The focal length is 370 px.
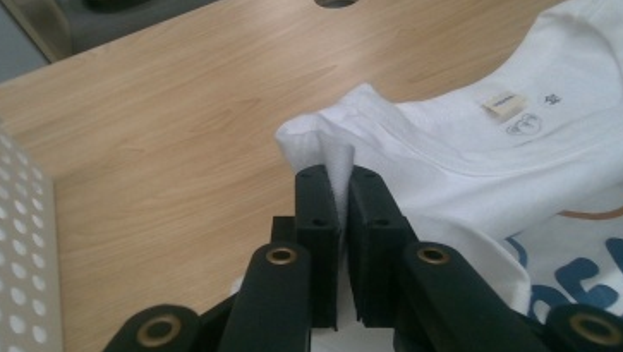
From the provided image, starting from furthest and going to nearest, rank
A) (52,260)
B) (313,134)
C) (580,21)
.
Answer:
(52,260)
(580,21)
(313,134)

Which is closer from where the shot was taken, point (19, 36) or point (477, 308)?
point (477, 308)

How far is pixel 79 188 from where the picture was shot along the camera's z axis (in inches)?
10.42

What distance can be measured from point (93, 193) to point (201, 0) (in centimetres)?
167.7

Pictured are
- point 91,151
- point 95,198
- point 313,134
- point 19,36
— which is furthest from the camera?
point 19,36

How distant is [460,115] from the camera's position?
16.8 centimetres

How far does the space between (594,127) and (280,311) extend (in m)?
0.14

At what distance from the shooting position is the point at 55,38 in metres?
1.40

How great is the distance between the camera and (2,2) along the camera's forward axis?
112.1 cm

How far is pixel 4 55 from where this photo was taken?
3.977ft

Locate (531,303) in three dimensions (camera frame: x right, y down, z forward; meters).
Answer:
(0.107, 0.062, 0.184)

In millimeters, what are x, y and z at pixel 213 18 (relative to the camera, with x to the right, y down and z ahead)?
(-105, -169, 392)

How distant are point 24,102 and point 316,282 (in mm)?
389

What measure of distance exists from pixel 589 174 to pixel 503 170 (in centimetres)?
2.5

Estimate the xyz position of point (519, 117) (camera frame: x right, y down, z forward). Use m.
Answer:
(0.091, -0.026, 0.165)

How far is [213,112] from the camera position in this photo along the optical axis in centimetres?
29.9

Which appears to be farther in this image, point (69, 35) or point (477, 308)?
point (69, 35)

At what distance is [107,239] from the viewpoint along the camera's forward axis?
0.23 meters

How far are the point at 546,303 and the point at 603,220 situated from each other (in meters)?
0.06

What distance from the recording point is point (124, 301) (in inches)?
8.14

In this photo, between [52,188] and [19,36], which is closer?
[52,188]

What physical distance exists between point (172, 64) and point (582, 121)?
1.058 feet

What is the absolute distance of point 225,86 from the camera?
1.039 ft
